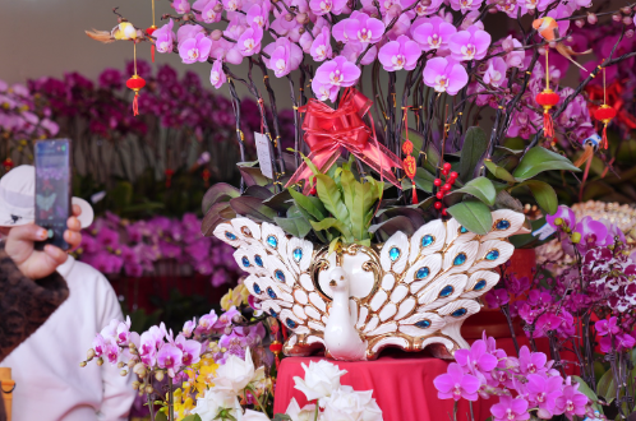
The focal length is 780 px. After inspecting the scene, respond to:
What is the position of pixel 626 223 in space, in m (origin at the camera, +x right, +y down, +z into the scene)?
(0.96, 0.04, 2.47)

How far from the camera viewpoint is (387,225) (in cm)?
138

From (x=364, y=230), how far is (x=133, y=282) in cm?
199

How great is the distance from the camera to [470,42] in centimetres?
131

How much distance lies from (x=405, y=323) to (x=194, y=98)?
2.46 m

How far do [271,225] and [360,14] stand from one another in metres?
0.41

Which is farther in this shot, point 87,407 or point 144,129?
point 144,129

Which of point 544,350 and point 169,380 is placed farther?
point 544,350

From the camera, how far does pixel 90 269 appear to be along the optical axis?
200 cm

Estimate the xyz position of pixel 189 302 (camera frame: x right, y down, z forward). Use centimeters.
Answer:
(-56, 40, 337)

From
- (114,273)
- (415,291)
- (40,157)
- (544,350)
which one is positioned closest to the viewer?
(40,157)

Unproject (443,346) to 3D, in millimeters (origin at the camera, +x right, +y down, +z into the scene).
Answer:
(223, 242, 1399)

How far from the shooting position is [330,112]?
1.40m

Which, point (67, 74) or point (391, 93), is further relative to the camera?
point (67, 74)

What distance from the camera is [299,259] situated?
1.39m

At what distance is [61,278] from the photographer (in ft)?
3.72

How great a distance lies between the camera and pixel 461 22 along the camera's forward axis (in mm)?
1437

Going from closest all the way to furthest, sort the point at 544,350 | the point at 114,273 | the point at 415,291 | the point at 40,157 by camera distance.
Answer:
the point at 40,157, the point at 415,291, the point at 544,350, the point at 114,273

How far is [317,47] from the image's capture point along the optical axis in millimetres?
1367

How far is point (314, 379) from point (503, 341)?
21.1 inches

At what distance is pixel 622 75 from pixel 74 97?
213 centimetres

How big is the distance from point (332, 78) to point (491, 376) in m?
0.56

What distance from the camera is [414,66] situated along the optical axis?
1352 mm
